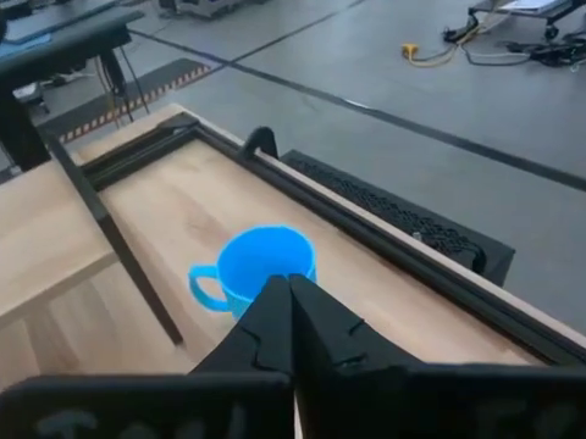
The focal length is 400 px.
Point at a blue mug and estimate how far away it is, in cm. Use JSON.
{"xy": [256, 268], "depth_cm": 38.2}
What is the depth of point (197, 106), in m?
2.78
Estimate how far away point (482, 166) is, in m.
1.74
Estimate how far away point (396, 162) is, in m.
1.89
